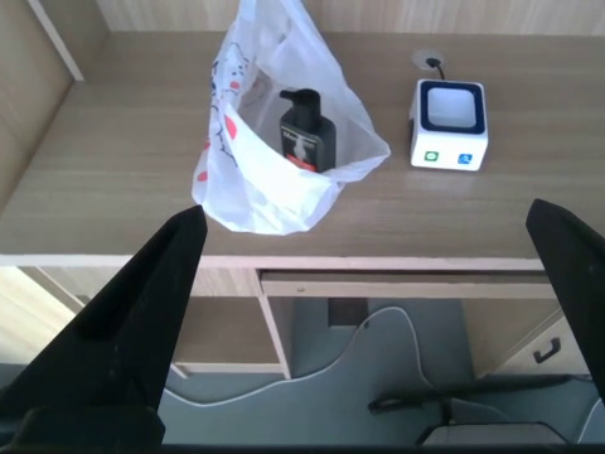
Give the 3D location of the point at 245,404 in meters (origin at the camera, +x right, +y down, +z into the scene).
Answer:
(-0.149, 0.457, 1.091)

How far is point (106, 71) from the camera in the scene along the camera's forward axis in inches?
28.93

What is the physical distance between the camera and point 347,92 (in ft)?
1.997

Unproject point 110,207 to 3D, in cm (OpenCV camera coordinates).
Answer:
(-25.0, -2.5, 56.3)

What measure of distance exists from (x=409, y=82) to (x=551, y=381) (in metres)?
0.897

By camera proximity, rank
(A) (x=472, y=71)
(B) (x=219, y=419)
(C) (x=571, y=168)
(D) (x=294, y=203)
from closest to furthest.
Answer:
(D) (x=294, y=203)
(C) (x=571, y=168)
(A) (x=472, y=71)
(B) (x=219, y=419)

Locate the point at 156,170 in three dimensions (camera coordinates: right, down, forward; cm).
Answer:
(-20.2, -7.7, 59.9)

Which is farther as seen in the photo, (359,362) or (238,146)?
(359,362)

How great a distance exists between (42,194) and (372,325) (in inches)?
35.00

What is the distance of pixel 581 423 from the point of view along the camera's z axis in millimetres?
1032

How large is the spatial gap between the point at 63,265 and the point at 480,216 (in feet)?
1.745

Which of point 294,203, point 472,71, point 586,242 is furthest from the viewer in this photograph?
point 472,71

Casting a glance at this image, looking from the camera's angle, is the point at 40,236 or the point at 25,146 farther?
the point at 25,146

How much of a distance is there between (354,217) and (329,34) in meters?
0.420

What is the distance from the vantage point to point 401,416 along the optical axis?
3.455ft

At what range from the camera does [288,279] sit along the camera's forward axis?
1.976 ft

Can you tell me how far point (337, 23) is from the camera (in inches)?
30.25

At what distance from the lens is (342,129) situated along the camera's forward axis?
0.603 meters

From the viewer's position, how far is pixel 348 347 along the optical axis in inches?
45.99

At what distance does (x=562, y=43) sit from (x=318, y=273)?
0.629 meters

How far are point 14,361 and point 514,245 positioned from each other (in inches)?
47.26

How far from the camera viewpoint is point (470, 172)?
583 millimetres
